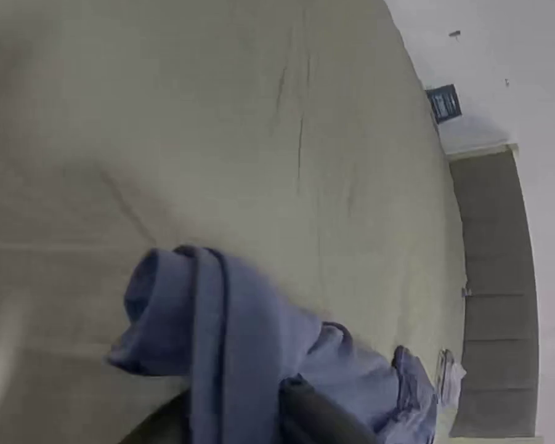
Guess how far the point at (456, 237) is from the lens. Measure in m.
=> 1.127 metres
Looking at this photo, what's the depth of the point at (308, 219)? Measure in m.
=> 0.307 metres
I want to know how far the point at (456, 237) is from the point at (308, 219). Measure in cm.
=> 101.7 centimetres
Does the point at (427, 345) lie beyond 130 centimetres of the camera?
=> no
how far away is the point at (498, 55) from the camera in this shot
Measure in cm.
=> 100.0 centimetres
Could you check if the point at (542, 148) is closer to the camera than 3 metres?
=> yes
